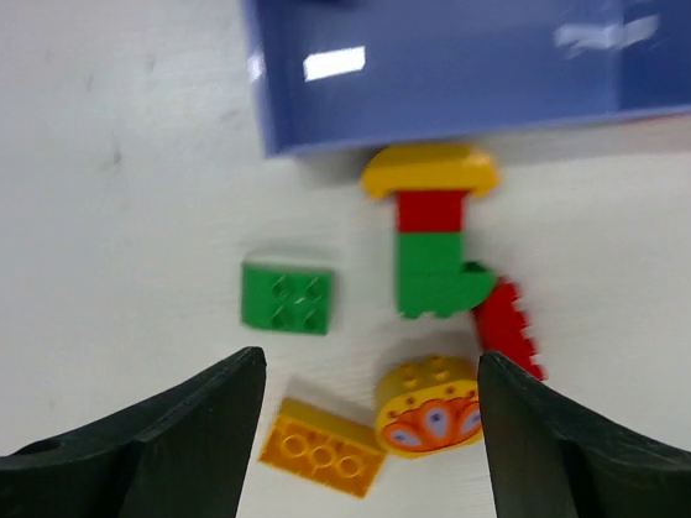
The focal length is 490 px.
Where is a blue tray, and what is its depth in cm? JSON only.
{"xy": [350, 73], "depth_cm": 22.9}
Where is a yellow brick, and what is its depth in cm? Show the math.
Pixel: (312, 444)
Endpoints: (272, 428), (379, 469)
Apparent span = sqrt((379 - 272)**2 + (469 - 428)**2) = 115 px
True span ~ 6.3 cm
Distance = focal length * true span / apparent span = 490 * 6.3 / 115 = 26.8 cm
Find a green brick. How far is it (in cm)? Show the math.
Pixel: (284, 299)
Endpoints: (242, 295), (330, 302)
Apparent span = sqrt((330 - 242)**2 + (302 - 295)**2) = 88 px
True span ~ 4.3 cm
Distance = focal length * true span / apparent span = 490 * 4.3 / 88 = 23.9 cm
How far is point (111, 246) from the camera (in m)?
0.24
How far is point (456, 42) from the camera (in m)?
0.23
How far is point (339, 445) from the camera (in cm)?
26.4
